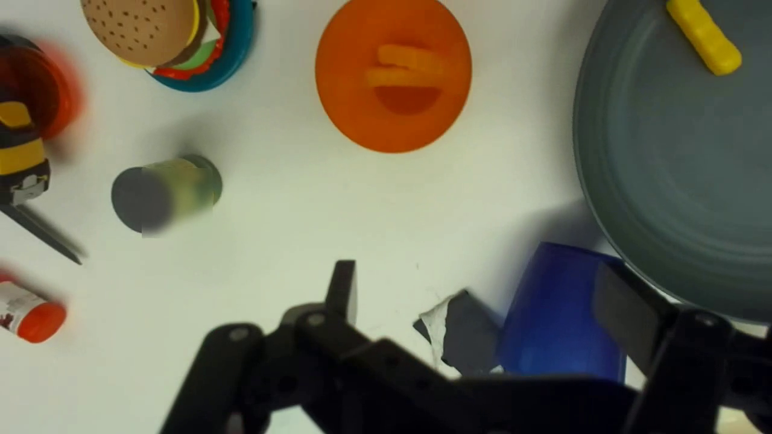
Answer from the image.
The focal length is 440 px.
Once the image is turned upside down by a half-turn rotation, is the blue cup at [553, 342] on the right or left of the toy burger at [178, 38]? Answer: left
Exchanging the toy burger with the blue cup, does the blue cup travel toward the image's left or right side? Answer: left
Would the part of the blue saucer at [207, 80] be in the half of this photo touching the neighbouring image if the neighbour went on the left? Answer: yes
